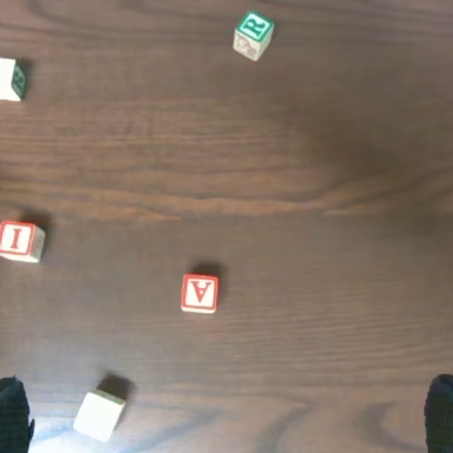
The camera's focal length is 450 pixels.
Check whether the white block located at (100, 413) lies right of the TCP.
(1) Yes (2) No
Answer: (2)
In the camera's picture, would you move the gripper up or down to point at the white block located at (100, 413)?
(1) down (2) up
Answer: (1)
